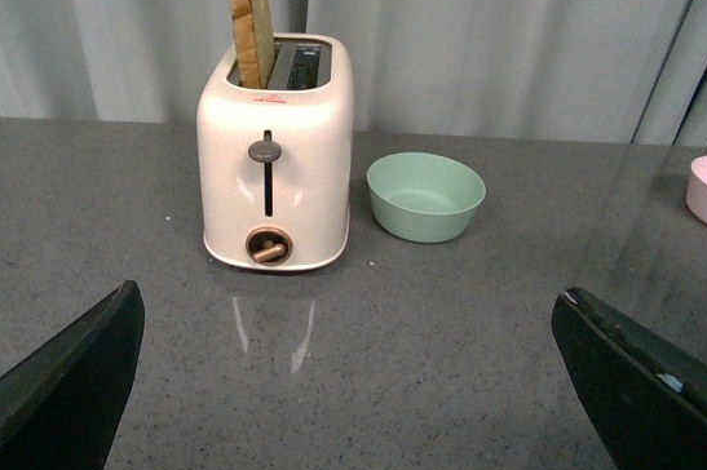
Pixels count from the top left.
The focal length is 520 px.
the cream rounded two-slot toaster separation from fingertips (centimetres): 27.8
